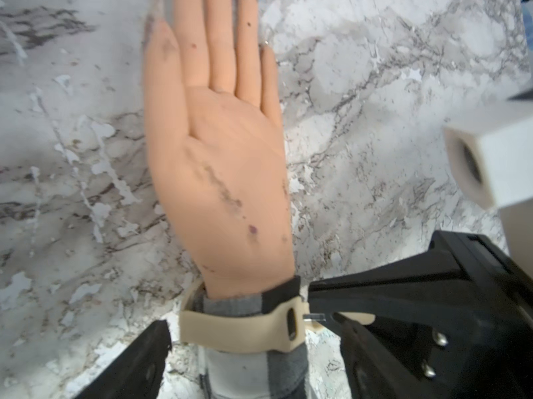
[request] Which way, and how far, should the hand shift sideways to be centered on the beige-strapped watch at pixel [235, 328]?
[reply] left: 8mm
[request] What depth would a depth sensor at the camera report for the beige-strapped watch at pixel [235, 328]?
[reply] about 102mm
